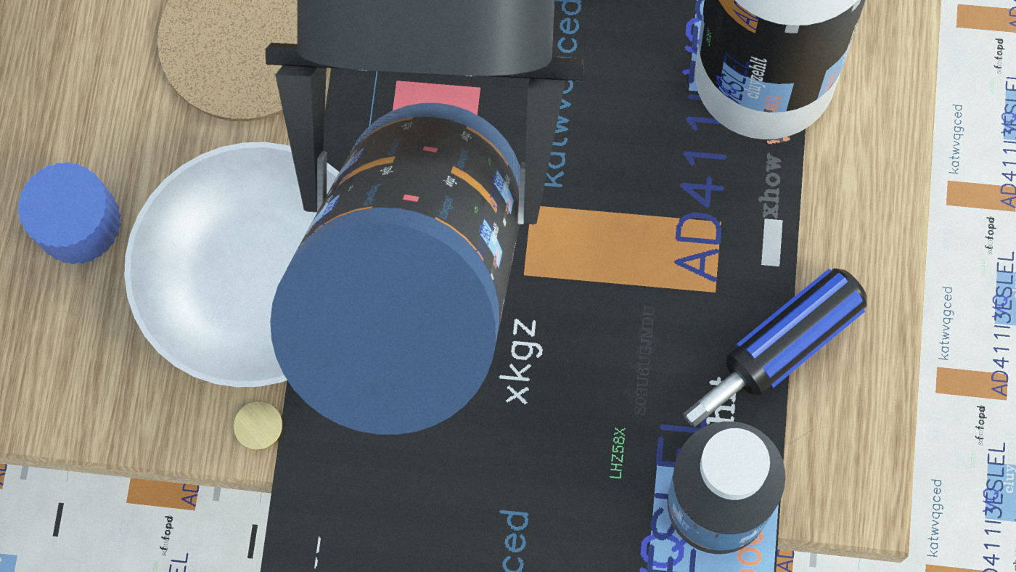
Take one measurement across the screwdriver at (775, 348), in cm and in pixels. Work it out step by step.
Actual span ≈ 11.1 cm
Opposite edges: (687, 421), (857, 281)
Span in pixels = sqrt((857 - 687)^2 + (421 - 281)^2) = 220 px
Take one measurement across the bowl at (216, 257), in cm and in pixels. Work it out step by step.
Actual span ≈ 12.5 cm
Opposite edges: (195, 377), (237, 144)
Span in pixels = sqrt((237 - 195)^2 + (377 - 144)^2) = 237 px
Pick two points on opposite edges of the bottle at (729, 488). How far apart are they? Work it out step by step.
Actual span ≈ 4.9 cm
Opposite edges: (673, 470), (777, 505)
Span in pixels = sqrt((777 - 673)^2 + (505 - 470)^2) = 110 px
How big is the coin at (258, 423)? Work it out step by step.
Actual span ≈ 2.5 cm
Opposite edges: (258, 401), (258, 449)
Span in pixels = 449 - 401 = 48 px
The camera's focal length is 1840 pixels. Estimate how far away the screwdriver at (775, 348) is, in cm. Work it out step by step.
Distance from the camera = focal length * actual span / span in pixels = 1840 * 11.1 / 220 = 92.8 cm
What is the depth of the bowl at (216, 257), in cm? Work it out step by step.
Distance from the camera = focal length * actual span / span in pixels = 1840 * 12.5 / 237 = 97.0 cm
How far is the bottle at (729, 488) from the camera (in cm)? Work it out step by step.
Distance from the camera = focal length * actual span / span in pixels = 1840 * 4.9 / 110 = 82.0 cm
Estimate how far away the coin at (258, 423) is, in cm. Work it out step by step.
Distance from the camera = focal length * actual span / span in pixels = 1840 * 2.5 / 48 = 95.8 cm
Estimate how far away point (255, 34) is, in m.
1.01
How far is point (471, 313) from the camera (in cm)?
53.7
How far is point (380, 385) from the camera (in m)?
0.55
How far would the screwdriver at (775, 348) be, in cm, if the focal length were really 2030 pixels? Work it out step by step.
Distance from the camera = focal length * actual span / span in pixels = 2030 * 11.1 / 220 = 102.4 cm
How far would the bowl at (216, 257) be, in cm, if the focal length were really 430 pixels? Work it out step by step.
Distance from the camera = focal length * actual span / span in pixels = 430 * 12.5 / 237 = 22.7 cm
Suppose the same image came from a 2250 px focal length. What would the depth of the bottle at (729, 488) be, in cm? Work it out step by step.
Distance from the camera = focal length * actual span / span in pixels = 2250 * 4.9 / 110 = 100.2 cm
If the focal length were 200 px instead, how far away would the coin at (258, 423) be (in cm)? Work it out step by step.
Distance from the camera = focal length * actual span / span in pixels = 200 * 2.5 / 48 = 10.4 cm
